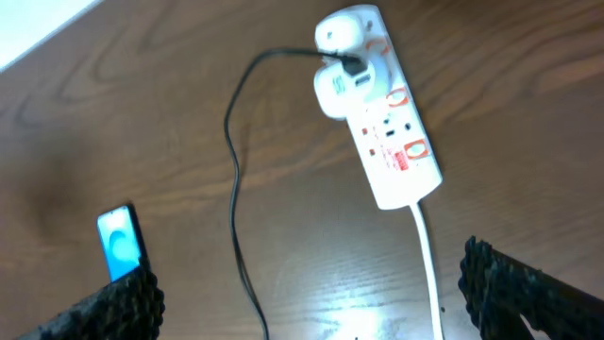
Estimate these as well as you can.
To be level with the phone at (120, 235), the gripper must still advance 0.294m.
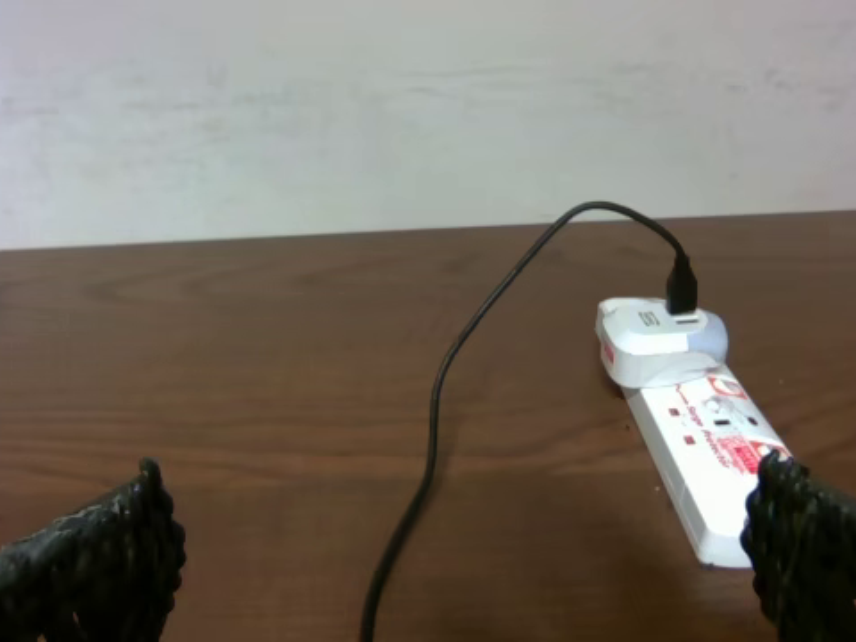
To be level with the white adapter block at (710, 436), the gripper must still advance 0.175m.
